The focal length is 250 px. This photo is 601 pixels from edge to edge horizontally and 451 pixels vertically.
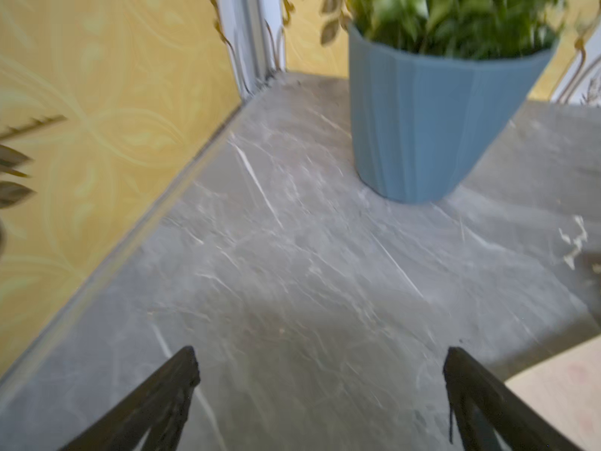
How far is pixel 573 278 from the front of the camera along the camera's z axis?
0.17 meters

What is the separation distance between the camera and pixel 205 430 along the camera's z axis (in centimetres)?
14.5

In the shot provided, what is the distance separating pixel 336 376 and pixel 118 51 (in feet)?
1.05

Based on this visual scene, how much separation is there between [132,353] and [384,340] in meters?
0.16

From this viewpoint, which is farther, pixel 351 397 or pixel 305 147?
pixel 305 147

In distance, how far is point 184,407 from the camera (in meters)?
0.09

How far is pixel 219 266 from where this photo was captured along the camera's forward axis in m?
0.21

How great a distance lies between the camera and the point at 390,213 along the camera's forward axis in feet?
0.73

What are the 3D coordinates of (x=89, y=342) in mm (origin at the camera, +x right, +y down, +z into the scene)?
(-140, 73, 180)

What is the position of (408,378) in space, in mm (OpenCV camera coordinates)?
(65, 86, 149)

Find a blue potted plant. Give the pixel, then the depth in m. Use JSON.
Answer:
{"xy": [419, 117], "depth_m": 0.151}

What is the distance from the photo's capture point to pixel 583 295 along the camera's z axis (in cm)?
16.6

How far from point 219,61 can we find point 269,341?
0.36 m

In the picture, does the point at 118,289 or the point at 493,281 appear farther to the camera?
the point at 118,289

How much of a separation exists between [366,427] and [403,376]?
34 mm

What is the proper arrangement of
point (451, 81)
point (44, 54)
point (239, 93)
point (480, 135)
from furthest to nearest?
point (239, 93) → point (44, 54) → point (480, 135) → point (451, 81)

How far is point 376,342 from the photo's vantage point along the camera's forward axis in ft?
0.53

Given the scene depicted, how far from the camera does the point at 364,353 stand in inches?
6.27
